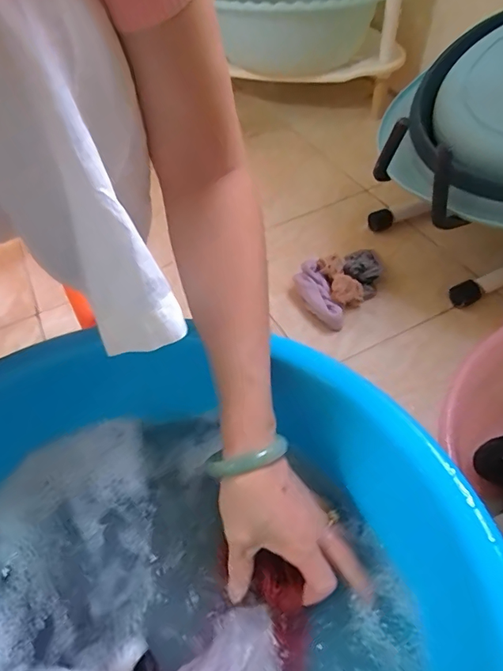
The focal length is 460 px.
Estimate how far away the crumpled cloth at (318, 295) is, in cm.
64.3
